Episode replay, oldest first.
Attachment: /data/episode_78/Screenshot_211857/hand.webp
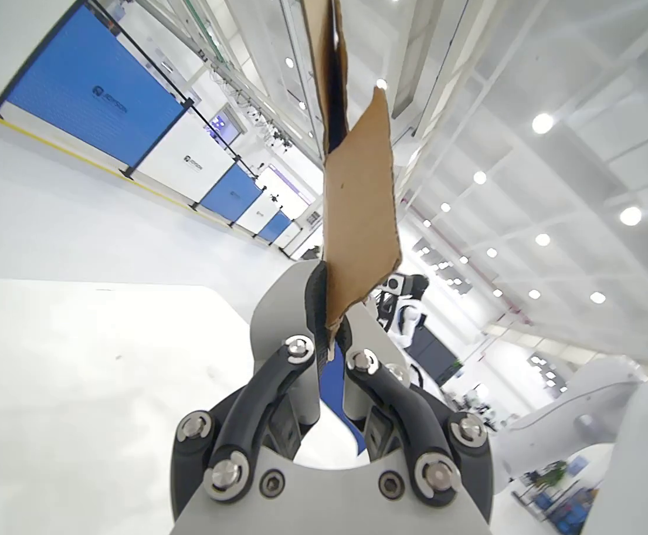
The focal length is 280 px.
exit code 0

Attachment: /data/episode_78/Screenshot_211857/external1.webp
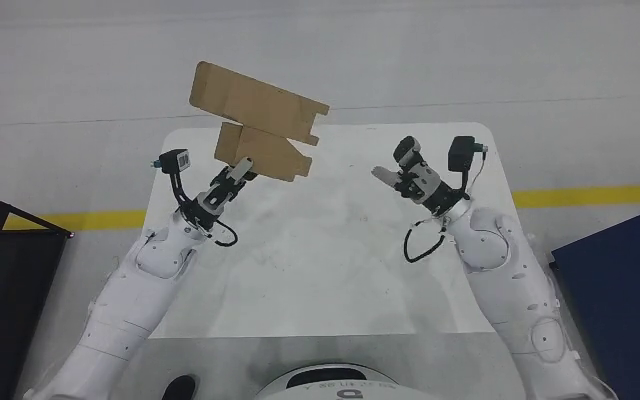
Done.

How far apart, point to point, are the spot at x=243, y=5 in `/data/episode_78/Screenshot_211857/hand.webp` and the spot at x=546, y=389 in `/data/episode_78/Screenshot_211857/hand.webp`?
approx. 9.70 m
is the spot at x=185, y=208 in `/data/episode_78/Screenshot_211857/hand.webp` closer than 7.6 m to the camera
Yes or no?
yes
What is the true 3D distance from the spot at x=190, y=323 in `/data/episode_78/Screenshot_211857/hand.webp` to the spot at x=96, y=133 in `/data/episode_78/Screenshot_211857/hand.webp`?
approx. 3.02 m
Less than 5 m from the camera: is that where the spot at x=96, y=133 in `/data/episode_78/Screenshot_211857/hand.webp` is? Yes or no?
yes
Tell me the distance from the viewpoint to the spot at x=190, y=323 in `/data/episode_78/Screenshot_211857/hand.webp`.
approx. 0.58 m
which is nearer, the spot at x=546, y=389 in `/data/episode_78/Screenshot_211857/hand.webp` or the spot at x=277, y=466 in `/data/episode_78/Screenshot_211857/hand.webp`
the spot at x=277, y=466 in `/data/episode_78/Screenshot_211857/hand.webp`
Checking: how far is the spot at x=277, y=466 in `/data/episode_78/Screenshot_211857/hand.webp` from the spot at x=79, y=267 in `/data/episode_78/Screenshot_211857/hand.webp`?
approx. 1.96 m
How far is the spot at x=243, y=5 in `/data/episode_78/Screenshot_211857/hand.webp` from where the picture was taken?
approx. 4.79 m
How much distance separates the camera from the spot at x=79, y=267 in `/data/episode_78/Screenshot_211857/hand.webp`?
approx. 1.50 m
